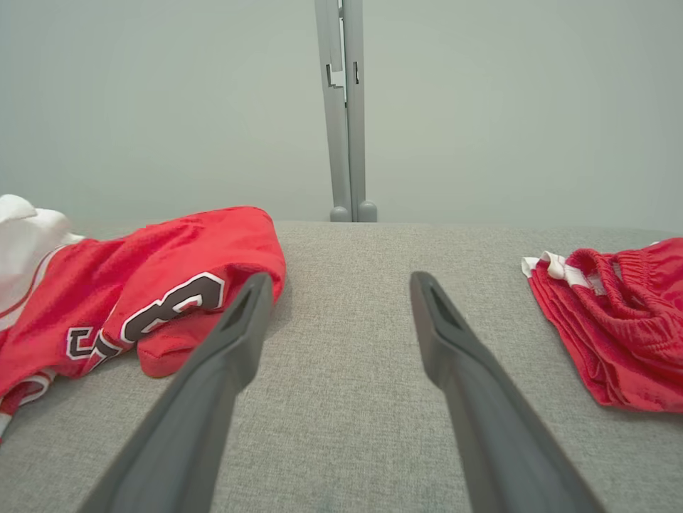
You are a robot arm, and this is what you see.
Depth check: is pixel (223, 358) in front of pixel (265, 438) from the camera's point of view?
yes
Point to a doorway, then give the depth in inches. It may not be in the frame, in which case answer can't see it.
can't see it
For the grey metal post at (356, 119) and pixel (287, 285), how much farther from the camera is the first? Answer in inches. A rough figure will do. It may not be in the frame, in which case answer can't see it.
~13 inches
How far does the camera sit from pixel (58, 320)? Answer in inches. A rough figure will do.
~9 inches
